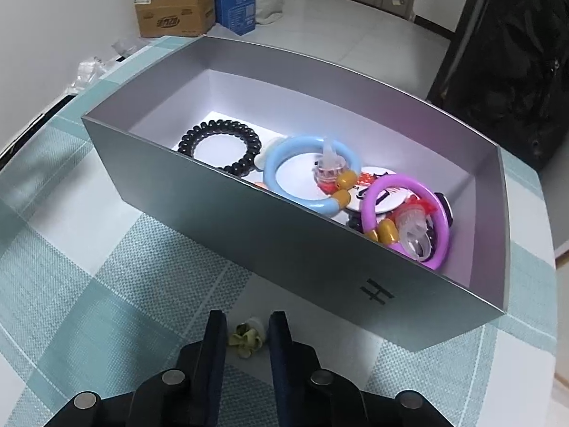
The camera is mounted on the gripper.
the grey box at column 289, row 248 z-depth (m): 0.102
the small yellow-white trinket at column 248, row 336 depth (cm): 11.8
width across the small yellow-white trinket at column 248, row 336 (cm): 1.6
